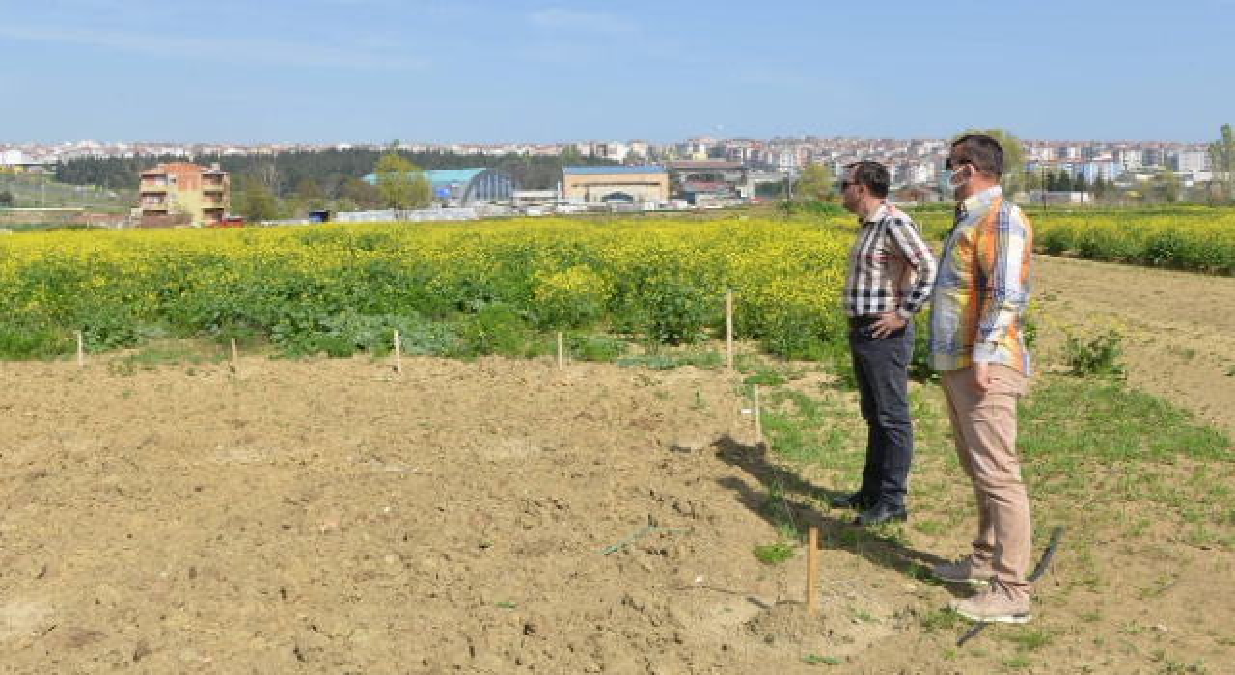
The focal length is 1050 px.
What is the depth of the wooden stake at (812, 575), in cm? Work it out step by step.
Endpoints: (813, 525), (810, 613)
True span ≈ 35.5 cm
Span in pixels = √((813 - 810)² + (613 - 525)²) = 88 px
Depth = focal length · true span / span in pixels = 1050 · 35.5 / 88 = 423.6 cm
